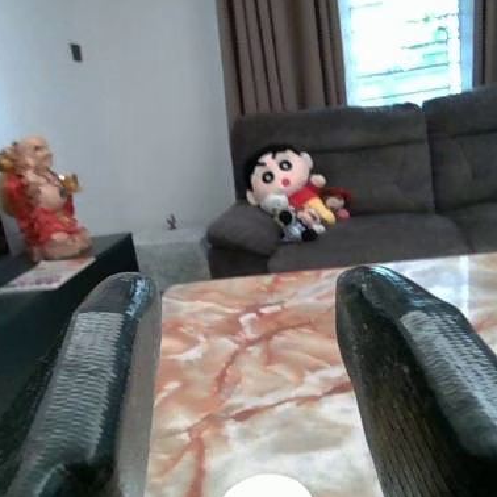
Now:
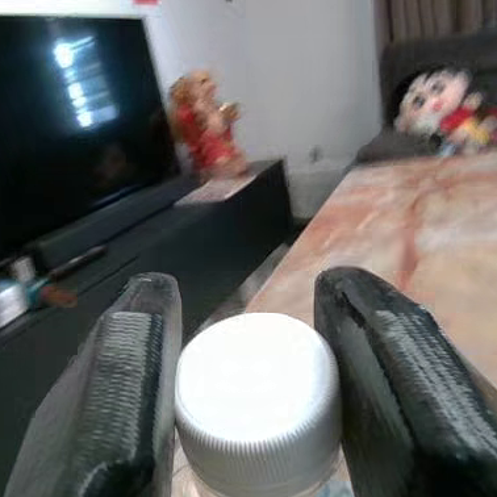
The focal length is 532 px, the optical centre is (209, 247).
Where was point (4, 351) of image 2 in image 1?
out of view
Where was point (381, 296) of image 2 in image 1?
on the gripper
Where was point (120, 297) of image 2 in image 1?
on the gripper
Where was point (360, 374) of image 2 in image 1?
on the gripper
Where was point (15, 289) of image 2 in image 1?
out of view
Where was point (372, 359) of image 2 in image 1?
on the gripper
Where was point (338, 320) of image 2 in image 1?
on the gripper
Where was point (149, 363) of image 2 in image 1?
on the gripper
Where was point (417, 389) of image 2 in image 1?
on the gripper
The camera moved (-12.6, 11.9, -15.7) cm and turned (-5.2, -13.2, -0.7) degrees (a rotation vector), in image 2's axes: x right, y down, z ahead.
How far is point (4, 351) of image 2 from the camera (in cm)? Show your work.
Match in image 1: out of view, so can't triangulate
Depth ≈ 93.2 cm
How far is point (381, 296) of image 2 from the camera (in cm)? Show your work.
Match in image 1: it moves with the camera, so can't triangulate
Depth ≈ 8.0 cm
